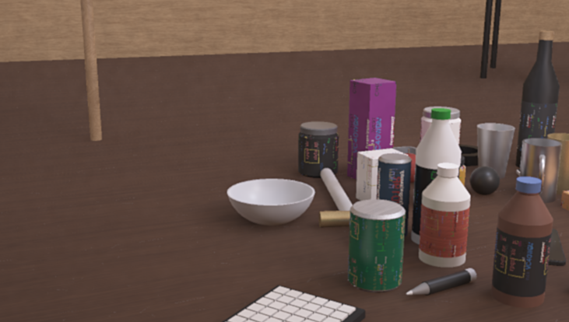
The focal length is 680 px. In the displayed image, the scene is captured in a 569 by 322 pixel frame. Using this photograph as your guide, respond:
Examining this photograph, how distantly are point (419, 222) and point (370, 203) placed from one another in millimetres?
174

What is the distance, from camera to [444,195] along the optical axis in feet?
3.19

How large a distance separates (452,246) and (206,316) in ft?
1.23

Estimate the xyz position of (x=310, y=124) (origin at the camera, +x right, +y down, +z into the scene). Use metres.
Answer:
(0.057, -0.079, 1.458)

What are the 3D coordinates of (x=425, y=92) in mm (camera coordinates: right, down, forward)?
(526, -257, 2540)

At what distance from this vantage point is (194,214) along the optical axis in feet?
3.99

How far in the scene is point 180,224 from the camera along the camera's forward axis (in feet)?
3.83

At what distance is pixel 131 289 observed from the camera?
3.027 ft

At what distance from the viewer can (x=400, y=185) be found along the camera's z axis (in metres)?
1.07

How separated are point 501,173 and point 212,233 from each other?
0.66 metres

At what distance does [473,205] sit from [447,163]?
29.9 centimetres

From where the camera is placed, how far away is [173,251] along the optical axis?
3.448ft

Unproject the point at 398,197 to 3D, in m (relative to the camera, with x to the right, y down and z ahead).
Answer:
(0.179, 0.057, 1.073)

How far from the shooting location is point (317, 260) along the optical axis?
101.9 centimetres

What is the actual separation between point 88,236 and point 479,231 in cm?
64.3

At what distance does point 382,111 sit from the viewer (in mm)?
1381

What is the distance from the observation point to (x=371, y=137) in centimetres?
138.0
